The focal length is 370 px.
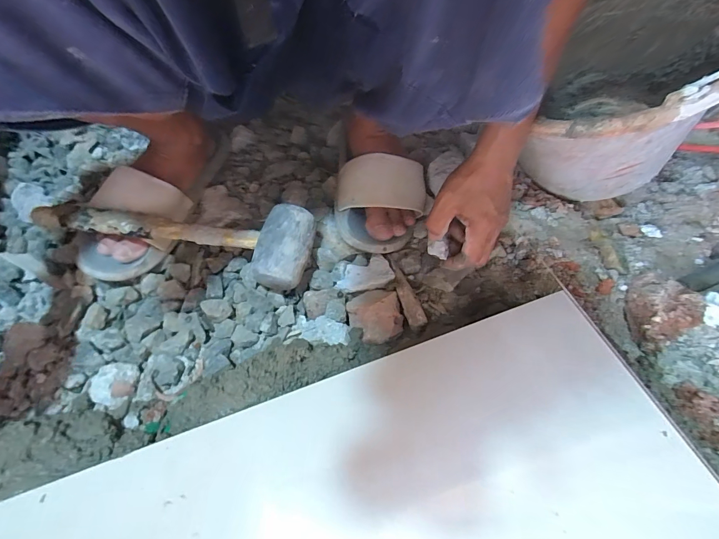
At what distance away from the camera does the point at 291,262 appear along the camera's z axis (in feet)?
1.317

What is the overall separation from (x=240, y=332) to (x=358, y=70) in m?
0.300

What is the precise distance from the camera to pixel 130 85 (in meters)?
0.255

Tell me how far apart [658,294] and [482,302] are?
184mm

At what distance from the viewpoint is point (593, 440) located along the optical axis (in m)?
0.388

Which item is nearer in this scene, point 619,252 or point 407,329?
point 407,329

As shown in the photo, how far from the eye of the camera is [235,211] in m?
0.498

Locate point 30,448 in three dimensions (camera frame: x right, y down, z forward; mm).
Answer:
(-278, 151, 312)

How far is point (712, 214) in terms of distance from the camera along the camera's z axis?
19.62 inches

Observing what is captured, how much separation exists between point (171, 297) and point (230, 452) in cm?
21.3

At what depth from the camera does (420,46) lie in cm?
26.5

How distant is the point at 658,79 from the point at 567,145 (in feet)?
0.742

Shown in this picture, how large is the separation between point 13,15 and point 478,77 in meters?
0.252

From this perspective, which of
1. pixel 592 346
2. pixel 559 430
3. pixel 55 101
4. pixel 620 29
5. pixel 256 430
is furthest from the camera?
pixel 620 29

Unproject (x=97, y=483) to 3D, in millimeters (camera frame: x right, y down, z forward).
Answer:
(-203, 166, 287)

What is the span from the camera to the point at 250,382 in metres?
0.331

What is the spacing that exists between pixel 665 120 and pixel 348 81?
11.75 inches

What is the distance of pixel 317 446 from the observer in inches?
11.91

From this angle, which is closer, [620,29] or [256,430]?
[256,430]

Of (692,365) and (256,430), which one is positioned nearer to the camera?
(256,430)

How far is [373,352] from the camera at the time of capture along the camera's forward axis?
1.193 ft

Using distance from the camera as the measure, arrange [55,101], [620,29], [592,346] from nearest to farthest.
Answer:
[55,101] < [592,346] < [620,29]

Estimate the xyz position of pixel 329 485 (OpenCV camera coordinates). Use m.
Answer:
(-0.024, 0.169, 0.289)
